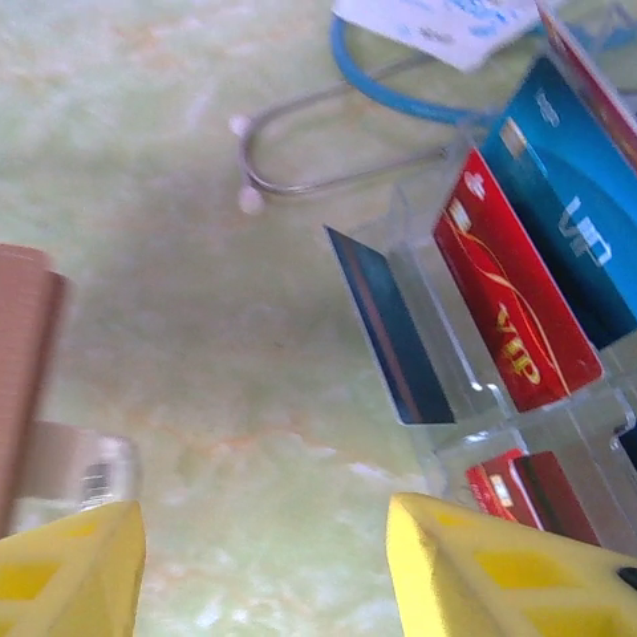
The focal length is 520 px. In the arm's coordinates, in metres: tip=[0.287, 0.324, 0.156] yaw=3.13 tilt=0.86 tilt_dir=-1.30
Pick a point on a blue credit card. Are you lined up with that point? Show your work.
Blue credit card: at (393, 339)
Where the gripper would land if lowered straight down: (369, 524)
Error right in the image ≈ 0.021 m
Error up in the image ≈ 0.069 m
Image right, in the arm's axes = (cos(yaw), sin(yaw)) = (cos(3.13), sin(3.13)) = (-1.000, 0.012)
Image up, in the arm's axes = (-sin(yaw), cos(yaw)) = (-0.012, -1.000)
Move = error right * image right + error up * image up = 0.021 * (-1.000, 0.012) + 0.069 * (-0.012, -1.000) = (-0.022, -0.069) m
Target = tip + move = (0.287, 0.324) + (-0.022, -0.069) = (0.265, 0.255) m
Distance to move = sqrt((-0.022)^2 + (-0.069)^2) = 0.072 m
Lined up (within 0.02 m)? 0.072 >= 0.02, so no
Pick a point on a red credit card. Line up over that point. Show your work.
Red credit card: at (544, 354)
Where the gripper would land if lowered straight down: (369, 524)
Error right in the image ≈ 0.069 m
Error up in the image ≈ 0.049 m
Image right, in the arm's axes = (cos(yaw), sin(yaw)) = (cos(3.13), sin(3.13)) = (-1.000, 0.012)
Image up, in the arm's axes = (-sin(yaw), cos(yaw)) = (-0.012, -1.000)
Move = error right * image right + error up * image up = 0.069 * (-1.000, 0.012) + 0.049 * (-0.012, -1.000) = (-0.070, -0.048) m
Target = tip + move = (0.287, 0.324) + (-0.070, -0.048) = (0.217, 0.276) m
Distance to move = sqrt((-0.070)^2 + (-0.048)^2) = 0.085 m
Lined up to begin with (within 0.02 m)? 0.085 >= 0.02, so no
